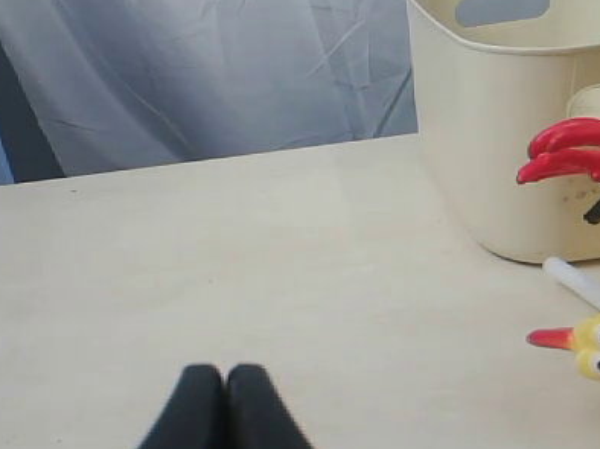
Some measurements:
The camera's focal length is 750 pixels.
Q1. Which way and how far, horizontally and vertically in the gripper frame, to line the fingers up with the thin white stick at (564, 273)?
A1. Right: 20.6 cm, down: 11.9 cm.

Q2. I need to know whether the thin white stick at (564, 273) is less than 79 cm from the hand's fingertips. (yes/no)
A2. Yes.

